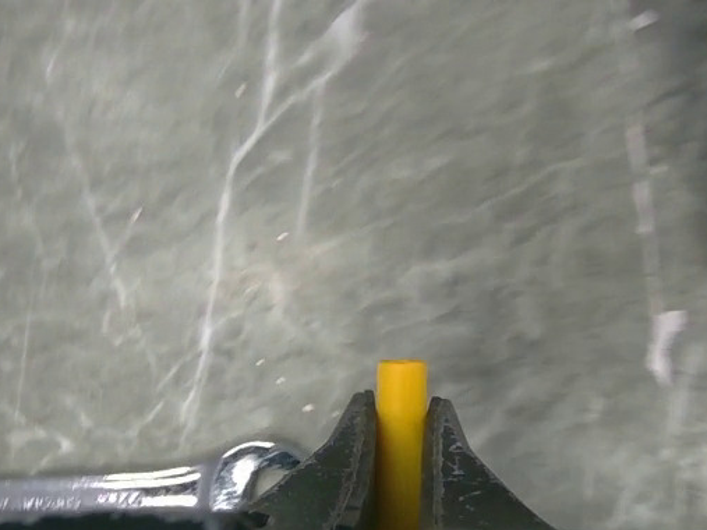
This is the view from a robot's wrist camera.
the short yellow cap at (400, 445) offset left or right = 1 millimetre left
